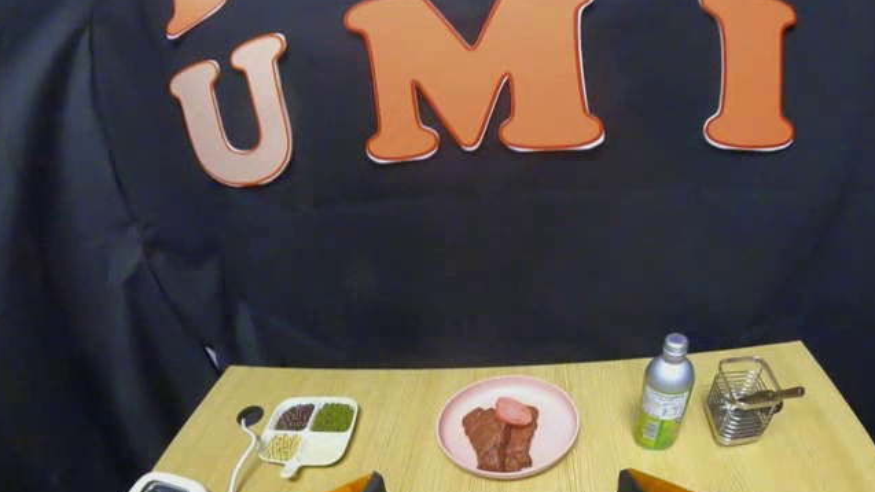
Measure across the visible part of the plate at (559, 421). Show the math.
True size ≈ 20.7 cm
Opposite edges: (437, 427), (577, 427)
Size in pixels = 577 − 437 = 140 px
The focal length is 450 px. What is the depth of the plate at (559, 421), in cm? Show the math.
Distance from the camera = focal length × true size ÷ size in pixels = 450 × 20.7 ÷ 140 = 66.5 cm
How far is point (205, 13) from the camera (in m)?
0.532
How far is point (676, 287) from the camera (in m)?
0.747
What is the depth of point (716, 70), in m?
0.543
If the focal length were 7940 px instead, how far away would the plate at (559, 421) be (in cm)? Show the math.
Distance from the camera = focal length × true size ÷ size in pixels = 7940 × 20.7 ÷ 140 = 1174.0 cm
